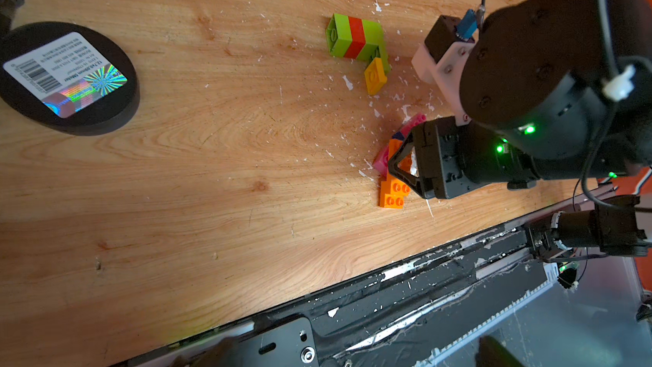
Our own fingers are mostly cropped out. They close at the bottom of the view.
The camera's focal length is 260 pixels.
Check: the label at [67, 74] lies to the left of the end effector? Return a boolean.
true
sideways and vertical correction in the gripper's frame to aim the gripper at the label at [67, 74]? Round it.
left 9 inches, up 3 inches
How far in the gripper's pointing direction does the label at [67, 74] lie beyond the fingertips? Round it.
6 inches
